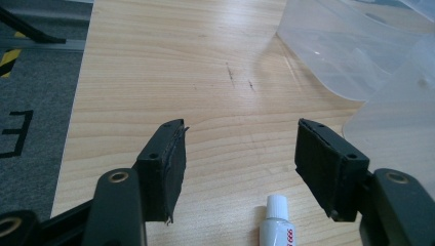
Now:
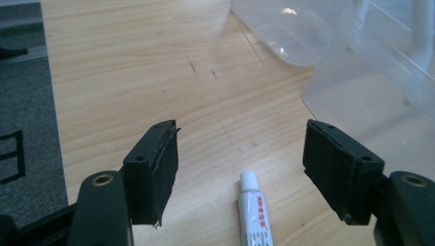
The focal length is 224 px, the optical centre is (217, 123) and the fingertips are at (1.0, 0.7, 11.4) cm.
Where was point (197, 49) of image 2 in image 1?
[237, 59]
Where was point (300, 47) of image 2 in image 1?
[346, 82]
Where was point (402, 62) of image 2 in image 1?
out of view
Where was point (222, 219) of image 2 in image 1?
out of view
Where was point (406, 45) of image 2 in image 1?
out of view
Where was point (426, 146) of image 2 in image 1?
out of view
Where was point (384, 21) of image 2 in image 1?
out of view
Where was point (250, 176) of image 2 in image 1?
[281, 202]
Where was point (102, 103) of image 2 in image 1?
[128, 83]
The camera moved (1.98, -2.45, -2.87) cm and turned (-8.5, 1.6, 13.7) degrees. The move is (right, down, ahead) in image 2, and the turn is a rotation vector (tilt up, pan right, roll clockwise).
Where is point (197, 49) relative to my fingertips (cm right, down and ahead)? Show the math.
Match in image 1: (237, 59)
Lens distortion: small
Without the rotation = (237, 59) rotated by (8.5, -1.6, -13.7) degrees = (211, 19)
Shift in y = 19 − 49 = -30 px
Pixels from centre = 19 − 123 = -104 px
Depth = (focal length × move down − pixels from centre × move ahead) ÷ shift = (224 × (-2.45) − (-104) × (-2.87)) ÷ (-30) = (-548.8 − 298.48) ÷ (-30) = -847.28 ÷ (-30) = 28.2 cm
Right of the camera = (x − centre x) × depth ÷ focal length = (197 − 217) × 28.2 ÷ 224 = -2.5 cm
Down from the camera = (y − centre y) × depth ÷ focal length = (49 − 123) × 28.2 ÷ 224 = -9.3 cm
Offset = (right, down, depth) − fingertips = (-2.5, -9.3, 28.2) − (1.0, 0.7, 11.4) = (-3.5, -10.0, 16.8) cm
If I closed now, would that point be between the fingertips? no
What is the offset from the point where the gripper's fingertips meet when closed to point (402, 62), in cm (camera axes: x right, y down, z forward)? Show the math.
Match in image 1: out of view, so can't triangulate
Depth ≈ 15.2 cm
Right of the camera ≈ 12.7 cm
Down from the camera ≈ -4.2 cm
Offset = (right, down, depth) − fingertips = (12.7, -4.2, 15.2) − (1.0, 0.7, 11.4) = (11.7, -4.9, 3.8) cm
If I closed now, would that point be between the fingertips? no
